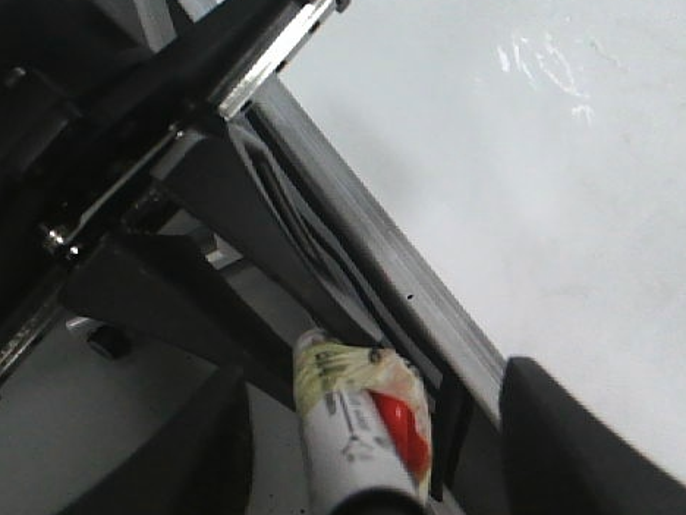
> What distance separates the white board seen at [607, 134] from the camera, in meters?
Around 0.260 meters.
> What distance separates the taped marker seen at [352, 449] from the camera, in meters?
Around 0.103 meters.
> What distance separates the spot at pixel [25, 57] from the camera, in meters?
Around 0.174 meters.
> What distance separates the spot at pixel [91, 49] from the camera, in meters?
Around 0.176 meters.
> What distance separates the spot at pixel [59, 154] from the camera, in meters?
Around 0.177 meters.
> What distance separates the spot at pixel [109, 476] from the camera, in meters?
Around 0.080 meters.
